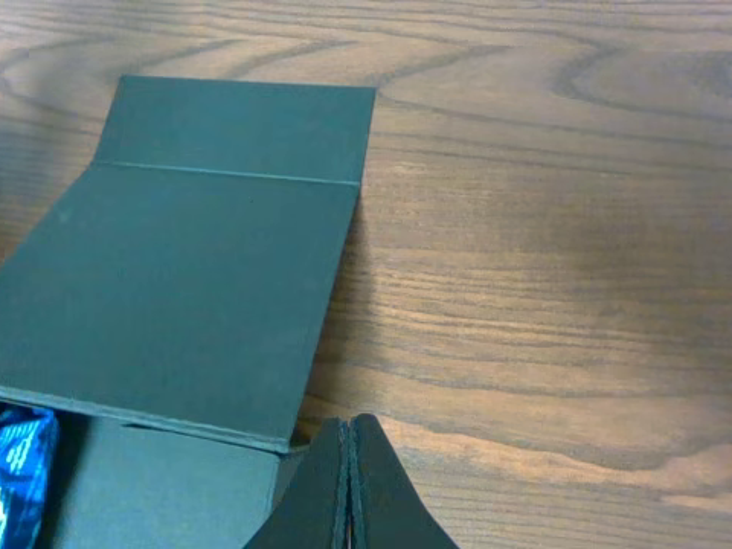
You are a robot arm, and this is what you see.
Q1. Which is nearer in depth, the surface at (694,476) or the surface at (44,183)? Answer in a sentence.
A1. Of the two, the surface at (694,476) and the surface at (44,183), the one nearest the camera is the surface at (694,476).

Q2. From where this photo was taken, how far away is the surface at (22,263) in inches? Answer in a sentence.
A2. The z-distance from the camera to the surface at (22,263) is 11.1in.

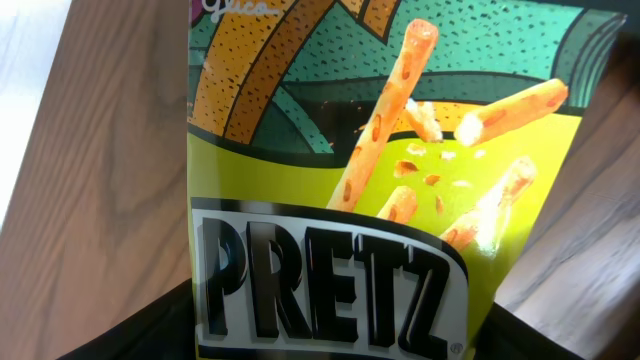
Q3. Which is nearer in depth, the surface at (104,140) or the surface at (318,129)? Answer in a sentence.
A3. Of the two, the surface at (104,140) and the surface at (318,129), the one nearest the camera is the surface at (318,129).

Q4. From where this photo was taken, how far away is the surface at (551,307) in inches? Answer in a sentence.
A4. The z-distance from the camera to the surface at (551,307) is 6.1in.

